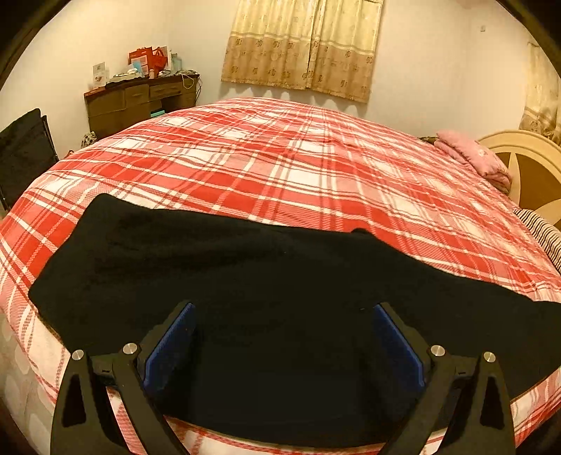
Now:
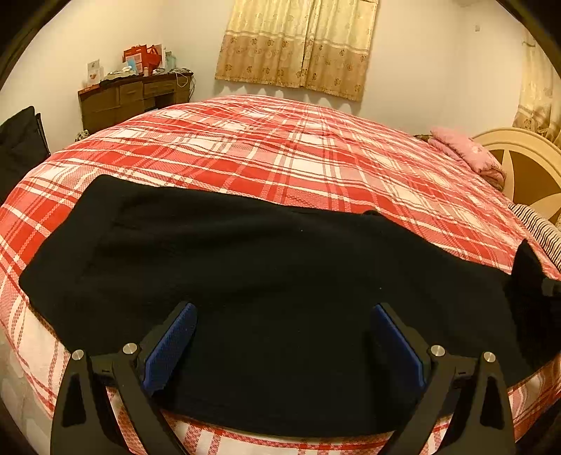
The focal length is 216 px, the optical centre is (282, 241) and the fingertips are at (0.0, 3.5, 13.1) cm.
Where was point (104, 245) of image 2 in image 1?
[105, 262]
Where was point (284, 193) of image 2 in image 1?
[276, 208]
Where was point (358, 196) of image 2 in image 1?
[351, 209]
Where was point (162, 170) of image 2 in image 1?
[160, 185]
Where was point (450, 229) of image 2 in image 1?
[447, 241]
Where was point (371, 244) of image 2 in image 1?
[355, 265]
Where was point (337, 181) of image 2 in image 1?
[332, 193]
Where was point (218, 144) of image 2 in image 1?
[217, 155]
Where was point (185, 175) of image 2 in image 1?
[181, 190]
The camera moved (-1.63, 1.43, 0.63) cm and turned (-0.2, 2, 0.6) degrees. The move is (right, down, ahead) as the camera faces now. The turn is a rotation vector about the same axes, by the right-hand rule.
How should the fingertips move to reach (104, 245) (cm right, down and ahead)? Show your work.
In image 1: (105, 262)
Lens distortion: too large to triangulate
Depth by eye ≈ 10.3 cm
Right of the camera ≈ -11.3 cm
Down from the camera ≈ 0.2 cm
From the fingertips = (right, down, depth) - fingertips = (-11.3, 0.2, 10.3) - (0.0, 3.5, 13.1) = (-11.3, -3.3, -2.8) cm
Is that point where the fingertips would close? no
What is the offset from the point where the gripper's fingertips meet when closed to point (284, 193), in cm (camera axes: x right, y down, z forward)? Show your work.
In image 1: (276, 208)
Lens distortion: small
Corrected for the turn = (276, 208) rotated by (0.2, -2, -0.6) degrees = (268, 207)
Shift in x = 268 - 284 = -16 px
Pixels from centre = 268 - 282 = -14 px
Depth = (focal length × move right - pixels from centre × move ahead) / shift = (216 × (-1.63) - (-14) × 0.63) / (-16) = (-352.08 - (-8.82)) / (-16) = -343.26 / (-16) = 21.5 cm
Right of the camera = (x - centre x) × depth / focal length = (284 - 282) × 21.5 / 216 = 0.2 cm
Down from the camera = (y - centre y) × depth / focal length = (193 - 241) × 21.5 / 216 = -4.8 cm
From the fingertips = (right, down, depth) - fingertips = (0.2, -4.8, 21.5) - (0.0, 3.5, 13.1) = (0.2, -8.3, 8.4) cm
Is that point where the fingertips would close? no
